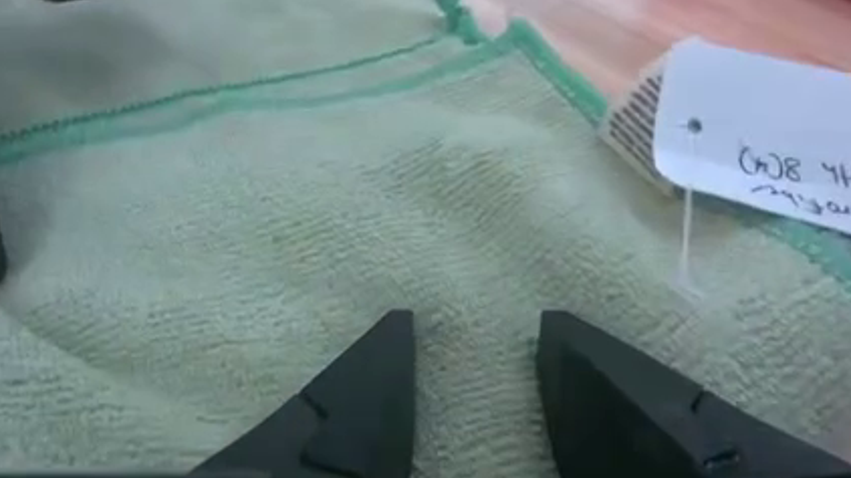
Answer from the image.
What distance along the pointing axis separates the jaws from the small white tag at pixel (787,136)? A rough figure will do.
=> 3 cm.
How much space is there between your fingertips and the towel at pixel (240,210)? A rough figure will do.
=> 6 cm.
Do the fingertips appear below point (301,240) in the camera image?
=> Yes.
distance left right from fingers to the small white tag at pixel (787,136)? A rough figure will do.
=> 6 cm right.
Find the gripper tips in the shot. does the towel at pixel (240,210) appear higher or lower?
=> Higher.
